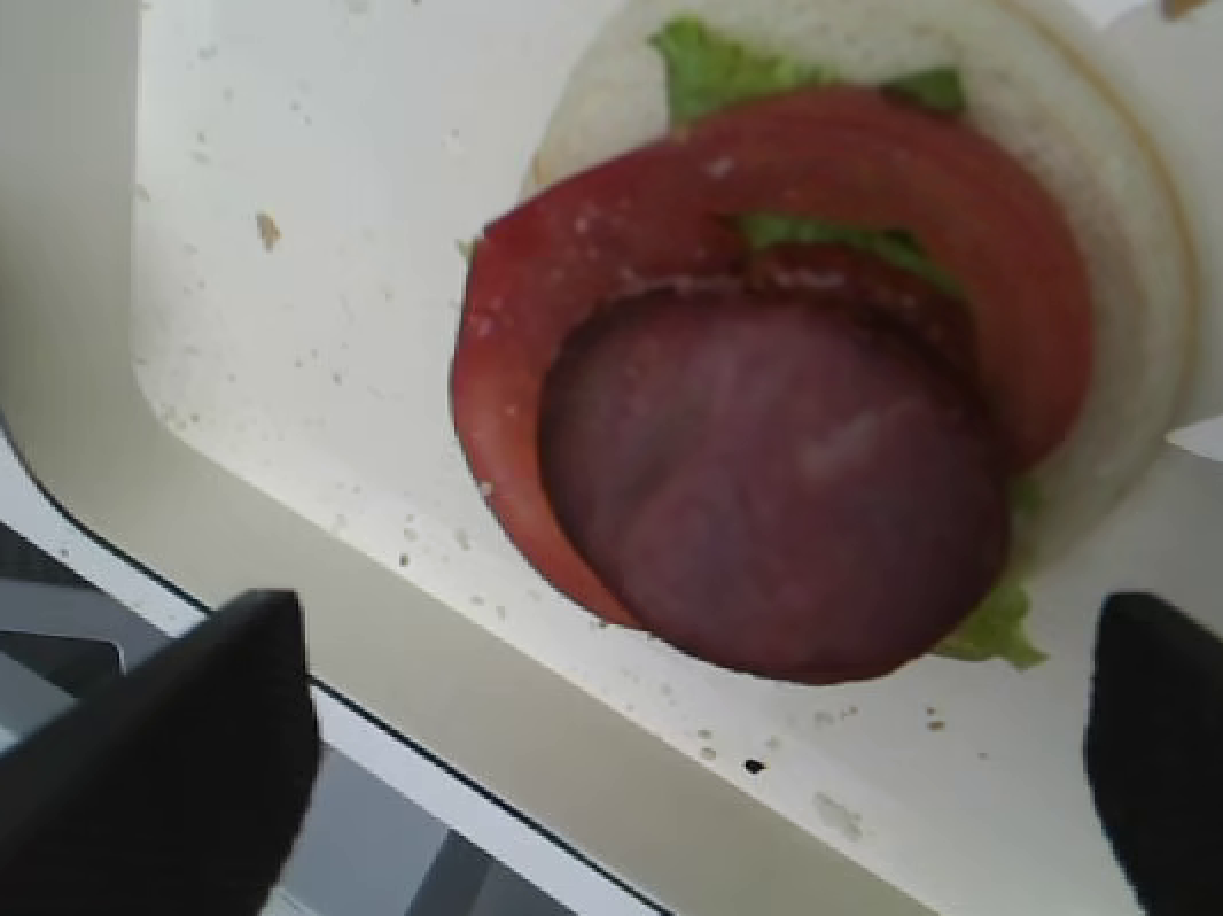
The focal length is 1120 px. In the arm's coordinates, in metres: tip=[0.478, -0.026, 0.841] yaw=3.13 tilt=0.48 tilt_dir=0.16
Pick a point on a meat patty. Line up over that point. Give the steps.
Meat patty: pixel (776, 478)
Going straight down, the gripper lands at: (783, 568)
Gap right in the picture ≈ -0.002 m
Gap up in the picture ≈ 0.011 m
Picture right, in the arm's axes = (cos(yaw), sin(yaw)) = (cos(3.13), sin(3.13)) = (-1.000, 0.012)
Picture up, in the arm's axes = (-sin(yaw), cos(yaw)) = (-0.012, -1.000)
Move = gap right · picture right + gap up · picture up = -0.002 · (-1.000, 0.012) + 0.011 · (-0.012, -1.000) = (0.002, -0.011) m
New position = tip + move = (0.478, -0.026) + (0.002, -0.011) = (0.480, -0.037) m
Length of the move = √(0.002² + (-0.011)²) = 0.011 m
Lined up before the move (within 0.02 m)? 0.011 < 0.02, so yes
